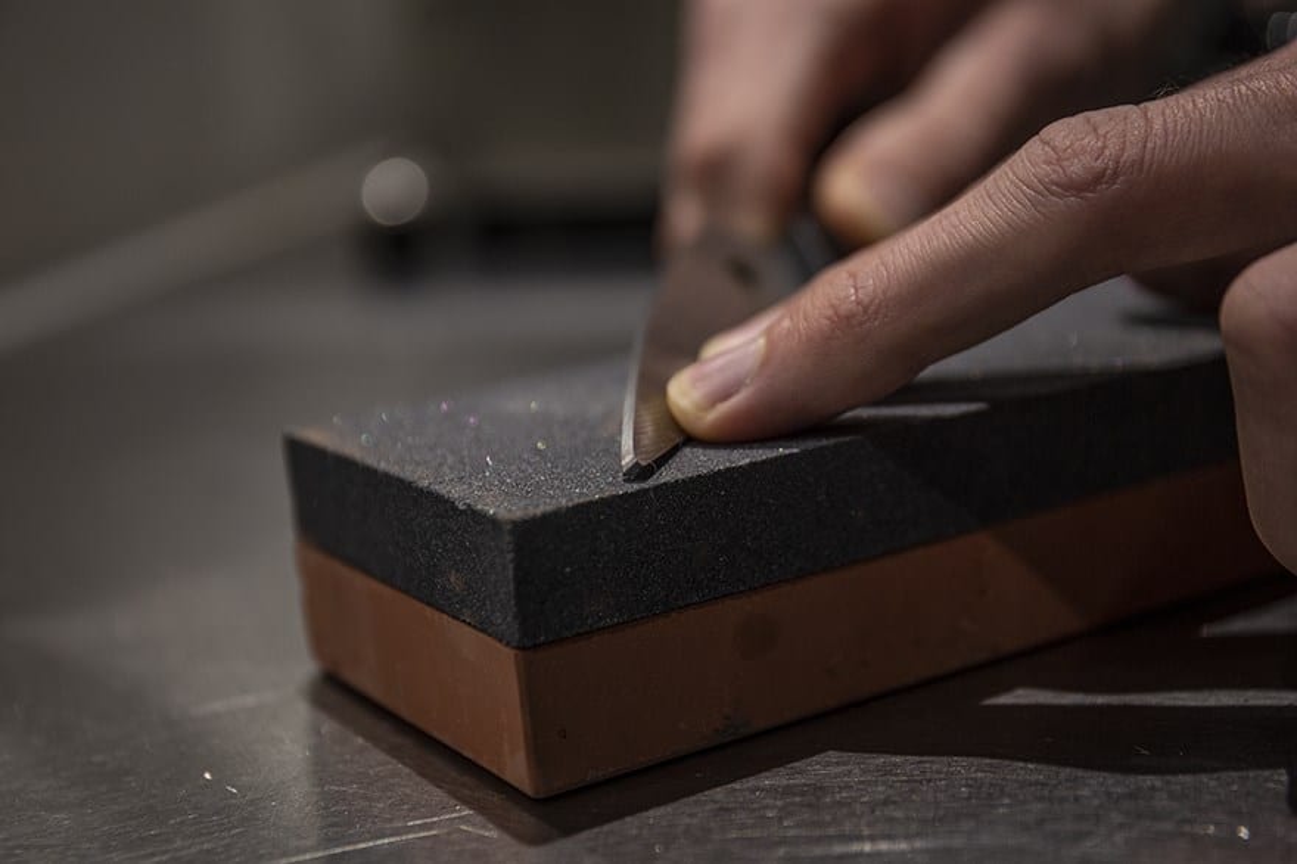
How far from the camera would you say the brown stone base is?
=> Around 25.6cm
